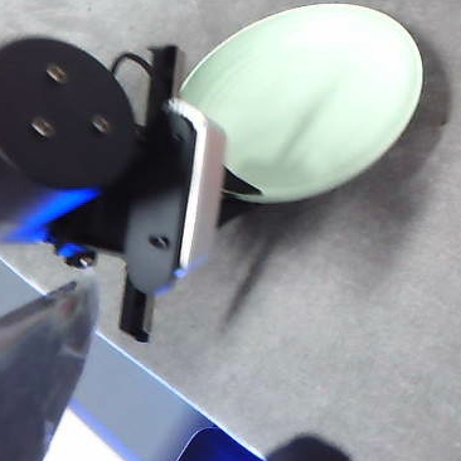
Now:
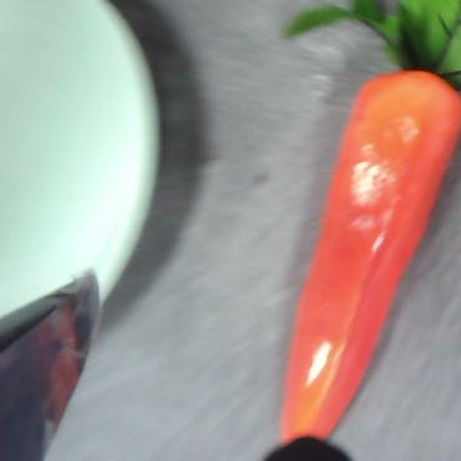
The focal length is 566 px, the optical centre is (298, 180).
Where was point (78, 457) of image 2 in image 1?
[357, 276]
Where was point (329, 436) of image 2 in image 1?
out of view
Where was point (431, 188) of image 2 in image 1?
out of view
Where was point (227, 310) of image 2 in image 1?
[453, 201]
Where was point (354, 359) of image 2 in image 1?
out of view
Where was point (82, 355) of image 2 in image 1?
on the gripper
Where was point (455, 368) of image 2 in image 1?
out of view
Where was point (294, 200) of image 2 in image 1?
out of view
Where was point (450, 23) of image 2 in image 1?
out of view
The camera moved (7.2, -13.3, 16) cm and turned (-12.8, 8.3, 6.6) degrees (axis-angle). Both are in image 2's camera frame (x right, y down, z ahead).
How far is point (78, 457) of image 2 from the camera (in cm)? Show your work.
In image 1: (357, 276)
Lens distortion: small
With the camera's turn undone = (357, 276) rotated by (12.8, -8.3, -6.6) degrees = (278, 146)
Disparity in y = 146 - 457 = -311 px
Pixels from centre = 146 - 180 = -34 px
Depth = (focal length * move down - pixels from centre * move ahead) / disparity = (566 * (-13.3) - (-34) * 16) / (-311) = (-7527.8 - (-544)) / (-311) = -6983.8 / (-311) = 22.5 cm
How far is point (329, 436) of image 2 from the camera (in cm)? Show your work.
In image 1: out of view, so can't triangulate
Depth: about 20.7 cm
